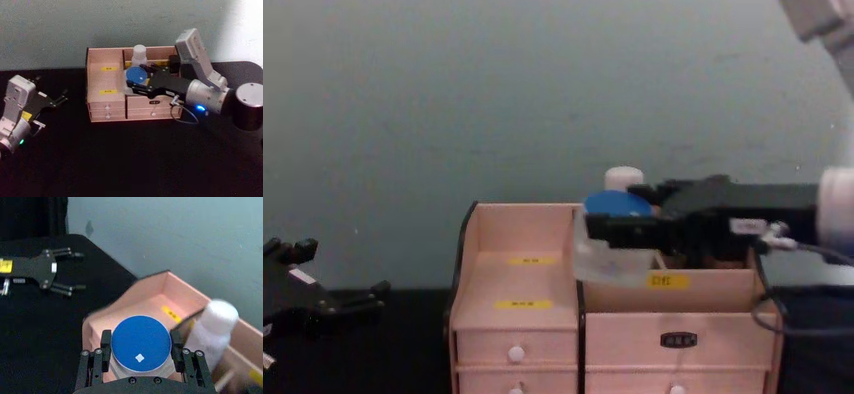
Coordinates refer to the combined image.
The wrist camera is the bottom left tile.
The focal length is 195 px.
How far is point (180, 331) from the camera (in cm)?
28.5
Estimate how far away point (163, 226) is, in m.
0.487
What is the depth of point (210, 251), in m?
0.405
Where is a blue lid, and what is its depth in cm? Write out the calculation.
Position in the image: (140, 343)
Opposite edges: (141, 315), (141, 372)
Apparent span = 372 - 315 = 57 px
Actual span: about 4.2 cm
Distance from the camera = focal length * actual span / apparent span = 195 * 4.2 / 57 = 14.4 cm
